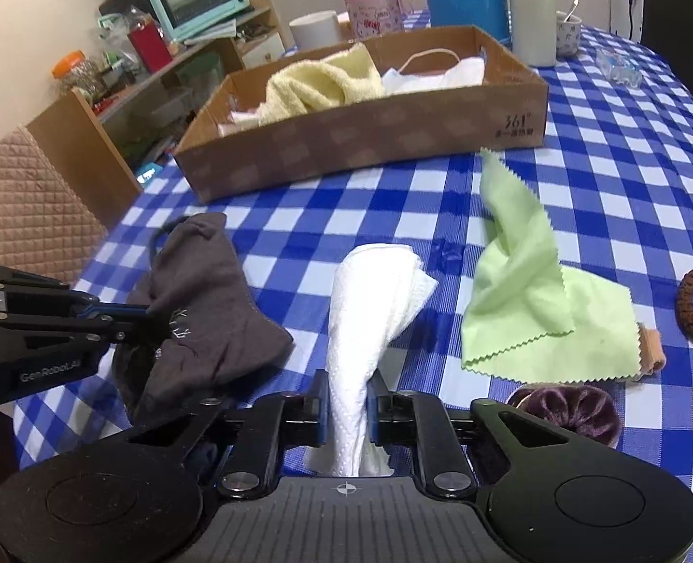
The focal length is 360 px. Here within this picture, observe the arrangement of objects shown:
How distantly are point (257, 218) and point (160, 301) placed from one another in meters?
0.122

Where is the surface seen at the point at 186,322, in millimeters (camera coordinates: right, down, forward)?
(-102, 26, 213)

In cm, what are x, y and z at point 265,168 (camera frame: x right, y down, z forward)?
(-7.3, -10.2, 31.0)

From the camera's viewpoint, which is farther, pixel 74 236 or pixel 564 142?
pixel 74 236

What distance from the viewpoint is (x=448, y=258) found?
233 millimetres

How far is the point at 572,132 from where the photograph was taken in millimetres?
292

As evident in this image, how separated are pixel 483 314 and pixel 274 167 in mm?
219

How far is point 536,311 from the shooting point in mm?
180

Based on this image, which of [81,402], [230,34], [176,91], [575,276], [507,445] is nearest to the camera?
[507,445]

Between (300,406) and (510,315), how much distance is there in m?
0.141

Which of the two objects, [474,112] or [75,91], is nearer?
[474,112]

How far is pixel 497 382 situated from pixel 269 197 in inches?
9.72

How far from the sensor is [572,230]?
224mm

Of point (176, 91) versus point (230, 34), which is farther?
point (176, 91)

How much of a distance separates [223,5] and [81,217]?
2.898 ft

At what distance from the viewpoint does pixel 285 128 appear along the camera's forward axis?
0.276 meters

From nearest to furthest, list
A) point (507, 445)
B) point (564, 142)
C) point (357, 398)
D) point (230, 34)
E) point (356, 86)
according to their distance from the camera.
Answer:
1. point (507, 445)
2. point (357, 398)
3. point (564, 142)
4. point (356, 86)
5. point (230, 34)

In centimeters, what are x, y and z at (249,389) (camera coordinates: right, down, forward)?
(-5.9, 6.6, 20.8)

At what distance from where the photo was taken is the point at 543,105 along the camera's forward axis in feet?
0.813

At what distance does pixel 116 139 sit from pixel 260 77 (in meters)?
0.822

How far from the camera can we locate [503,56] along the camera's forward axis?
0.985 feet

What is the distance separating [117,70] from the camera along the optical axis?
0.749 metres

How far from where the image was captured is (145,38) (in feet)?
2.282
